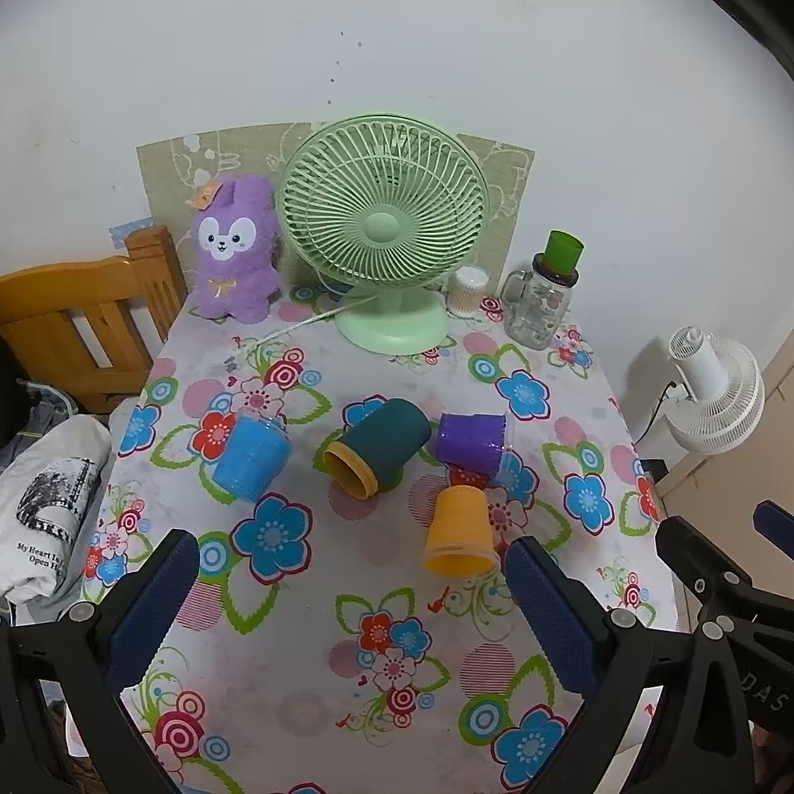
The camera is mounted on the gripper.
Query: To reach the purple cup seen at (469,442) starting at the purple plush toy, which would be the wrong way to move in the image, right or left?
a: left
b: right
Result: a: left
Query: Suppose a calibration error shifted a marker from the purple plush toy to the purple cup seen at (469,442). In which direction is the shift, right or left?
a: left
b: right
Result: b: right
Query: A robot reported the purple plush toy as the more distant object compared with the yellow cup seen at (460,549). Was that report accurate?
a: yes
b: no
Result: a: yes
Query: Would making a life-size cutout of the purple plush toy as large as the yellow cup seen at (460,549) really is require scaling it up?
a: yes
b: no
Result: b: no
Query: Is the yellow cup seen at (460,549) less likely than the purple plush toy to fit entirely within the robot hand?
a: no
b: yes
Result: a: no
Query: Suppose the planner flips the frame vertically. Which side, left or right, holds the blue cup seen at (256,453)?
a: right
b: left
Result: b: left
